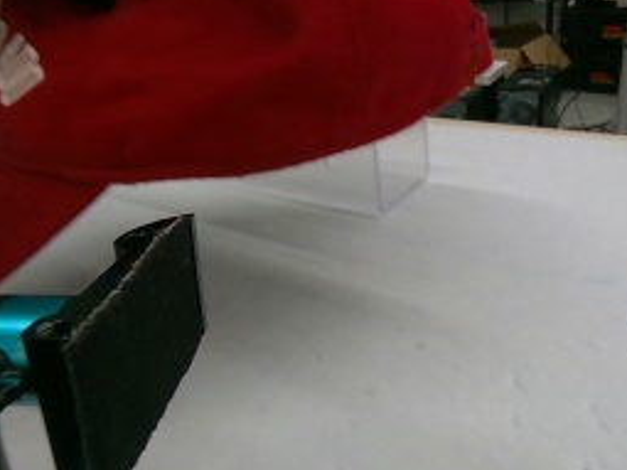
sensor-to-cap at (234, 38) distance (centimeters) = 18.5
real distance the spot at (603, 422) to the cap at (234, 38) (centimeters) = 18.5
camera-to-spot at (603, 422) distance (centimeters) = 17.9
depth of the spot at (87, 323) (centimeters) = 6.7
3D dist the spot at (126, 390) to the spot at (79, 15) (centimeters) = 19.8
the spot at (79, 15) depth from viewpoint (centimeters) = 22.4
